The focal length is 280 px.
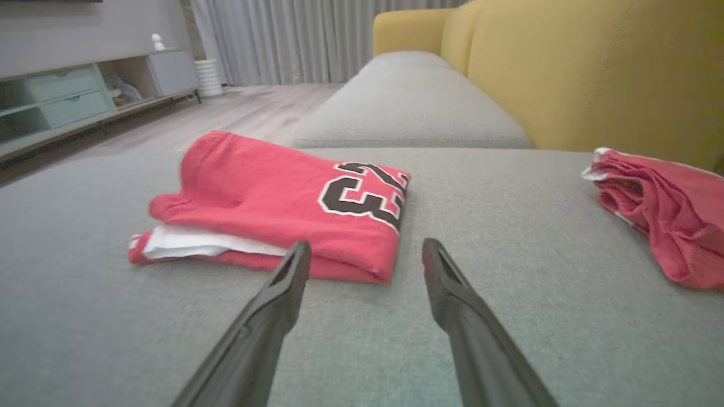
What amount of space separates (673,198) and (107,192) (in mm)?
561

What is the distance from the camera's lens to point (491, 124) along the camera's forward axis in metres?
0.603

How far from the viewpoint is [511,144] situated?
576 millimetres

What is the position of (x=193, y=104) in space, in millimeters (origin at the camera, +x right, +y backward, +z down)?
(-1653, -2675, -1182)

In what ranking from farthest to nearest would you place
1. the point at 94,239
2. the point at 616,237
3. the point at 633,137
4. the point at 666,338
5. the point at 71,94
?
the point at 71,94, the point at 633,137, the point at 94,239, the point at 616,237, the point at 666,338

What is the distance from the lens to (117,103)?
200.8 cm

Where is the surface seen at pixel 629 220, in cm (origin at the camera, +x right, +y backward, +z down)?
(22.5, -22.7, -0.5)

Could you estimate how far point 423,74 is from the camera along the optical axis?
3.686ft

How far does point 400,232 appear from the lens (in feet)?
0.773

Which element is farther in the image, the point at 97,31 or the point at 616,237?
the point at 97,31

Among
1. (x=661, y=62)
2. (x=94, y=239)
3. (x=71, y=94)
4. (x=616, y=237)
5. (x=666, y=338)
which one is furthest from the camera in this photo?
(x=71, y=94)

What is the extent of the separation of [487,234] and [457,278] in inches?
6.36

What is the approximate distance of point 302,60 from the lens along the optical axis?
3.328 m

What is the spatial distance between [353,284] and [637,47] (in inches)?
22.90

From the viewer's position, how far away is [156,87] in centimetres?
220.4

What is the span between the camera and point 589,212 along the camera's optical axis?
0.255 m

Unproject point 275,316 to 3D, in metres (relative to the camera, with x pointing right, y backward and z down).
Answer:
(-0.023, -0.074, 0.024)

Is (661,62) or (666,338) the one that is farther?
(661,62)

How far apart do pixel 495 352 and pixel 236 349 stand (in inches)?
2.32

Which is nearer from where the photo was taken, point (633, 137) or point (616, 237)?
point (616, 237)

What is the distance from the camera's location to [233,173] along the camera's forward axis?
25.4cm

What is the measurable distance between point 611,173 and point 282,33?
3848 millimetres

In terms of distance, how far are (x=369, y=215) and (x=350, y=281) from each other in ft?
0.163
